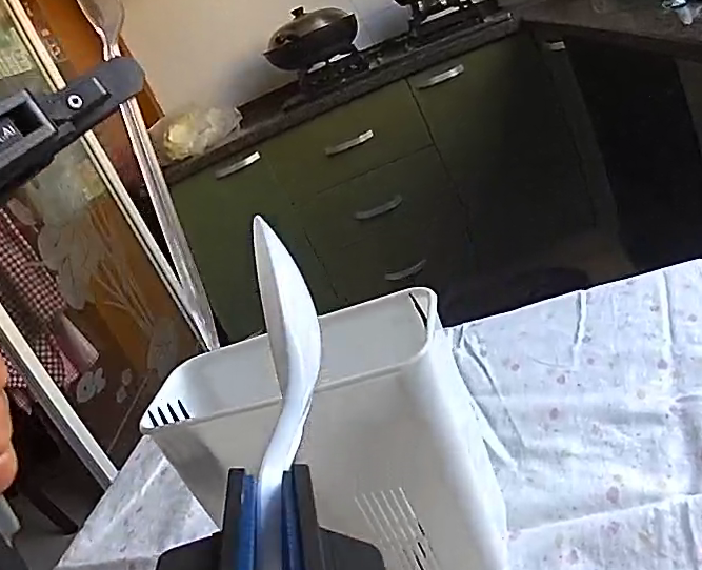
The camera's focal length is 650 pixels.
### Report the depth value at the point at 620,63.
~1.17 metres

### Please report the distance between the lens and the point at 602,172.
~1.67 metres

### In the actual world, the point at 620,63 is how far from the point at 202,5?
~1.59 metres

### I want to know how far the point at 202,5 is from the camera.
~2.19 metres

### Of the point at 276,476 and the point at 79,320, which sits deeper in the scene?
the point at 79,320

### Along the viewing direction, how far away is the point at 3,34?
~1.52 metres

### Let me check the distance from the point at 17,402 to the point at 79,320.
~0.36 metres

